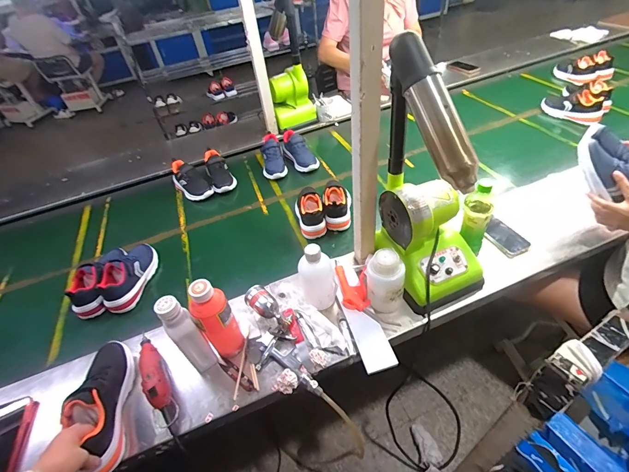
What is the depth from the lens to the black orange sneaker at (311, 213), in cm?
103.8
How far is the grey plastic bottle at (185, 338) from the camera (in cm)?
64.4
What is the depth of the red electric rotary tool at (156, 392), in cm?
66.4
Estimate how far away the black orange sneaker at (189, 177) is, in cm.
115.6
